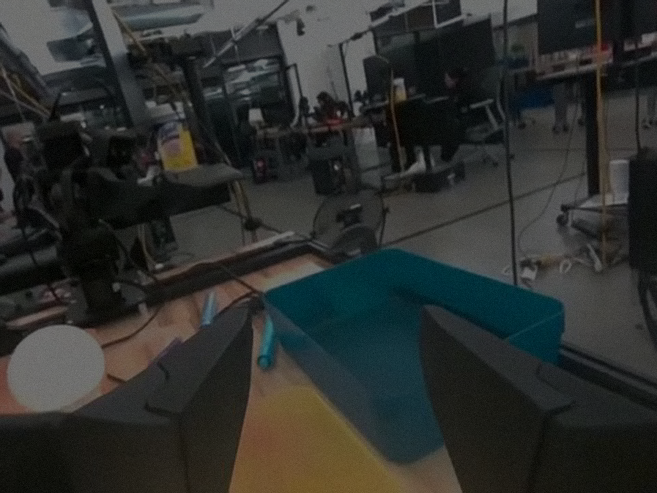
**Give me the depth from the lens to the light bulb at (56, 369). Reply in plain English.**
0.9 feet.

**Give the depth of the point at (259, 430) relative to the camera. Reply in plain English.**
1.0 feet, roughly.

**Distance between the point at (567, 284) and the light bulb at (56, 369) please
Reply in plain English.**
Around 8.2 feet.

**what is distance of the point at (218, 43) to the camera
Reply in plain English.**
About 17.4 feet.

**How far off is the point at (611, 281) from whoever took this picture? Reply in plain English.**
It's roughly 7.6 feet from the lens.

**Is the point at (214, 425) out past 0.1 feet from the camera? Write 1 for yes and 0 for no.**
1

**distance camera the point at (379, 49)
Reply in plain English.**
It's roughly 16.3 feet from the lens.

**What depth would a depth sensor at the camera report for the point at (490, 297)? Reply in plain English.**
Close to 1.4 feet.

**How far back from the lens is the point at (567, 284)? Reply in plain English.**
The depth is 7.7 feet.

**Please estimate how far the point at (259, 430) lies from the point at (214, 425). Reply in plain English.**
roughly 0.9 feet

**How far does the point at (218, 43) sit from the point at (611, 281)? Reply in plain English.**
My estimate is 16.0 feet.

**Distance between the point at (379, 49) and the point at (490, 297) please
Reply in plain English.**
Roughly 16.6 feet.

